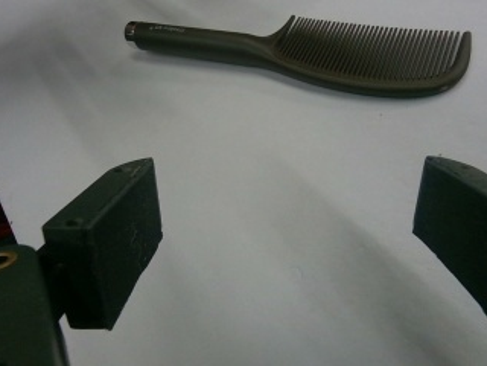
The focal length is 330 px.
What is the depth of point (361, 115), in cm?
17.0
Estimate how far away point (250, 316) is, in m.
0.136
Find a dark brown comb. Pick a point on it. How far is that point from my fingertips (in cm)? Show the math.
Where the fingertips would meet: at (290, 202), depth: about 11.2 cm
Dark brown comb: at (308, 51), depth: about 19.4 cm
Forward = object depth - fingertip depth = 19.4 - 11.2 = 8.2 cm
Right of the fingertips: about 1.7 cm
Down from the fingertips: about -8.4 cm
Distance = sqrt(forward^2 + right^2 + down^2) = sqrt(8.2^2 + 1.7^2 + (-8.4)^2) = 11.9 cm
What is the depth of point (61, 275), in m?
0.069
